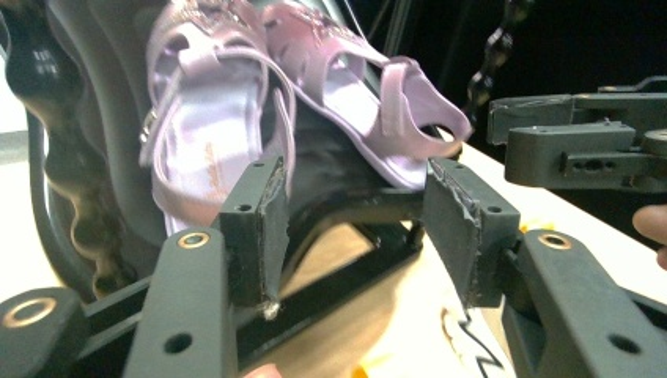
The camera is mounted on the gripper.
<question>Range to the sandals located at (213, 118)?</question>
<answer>Roughly 17.2 centimetres from the viewpoint.</answer>
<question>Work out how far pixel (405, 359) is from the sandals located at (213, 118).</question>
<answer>I'd say 22.0 centimetres.</answer>
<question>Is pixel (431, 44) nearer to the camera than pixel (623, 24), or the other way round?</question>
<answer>Pixel (623, 24) is in front.</answer>
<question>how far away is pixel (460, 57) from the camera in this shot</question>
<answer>120.1 centimetres, roughly.</answer>
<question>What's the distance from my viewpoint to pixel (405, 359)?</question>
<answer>Estimated at 25.8 centimetres.</answer>
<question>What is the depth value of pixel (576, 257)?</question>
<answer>Close to 6.7 centimetres.</answer>
